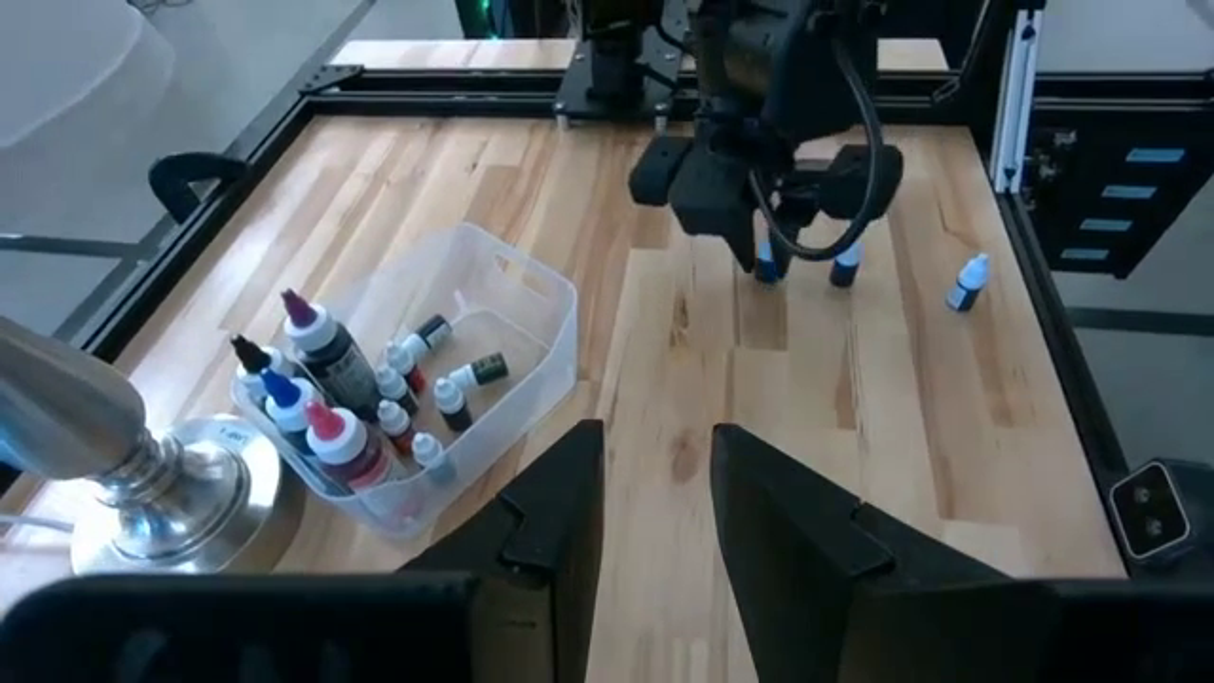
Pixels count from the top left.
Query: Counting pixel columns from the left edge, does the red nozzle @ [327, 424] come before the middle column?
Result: yes
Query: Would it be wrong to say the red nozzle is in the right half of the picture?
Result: yes
